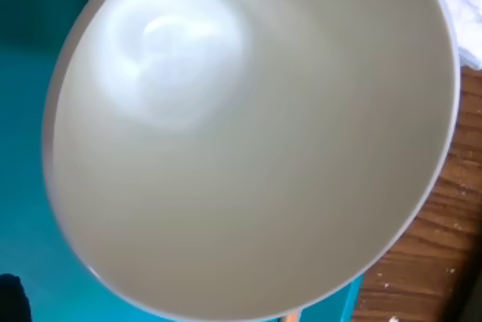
Right now, the white cup is 6 cm from the gripper tips.
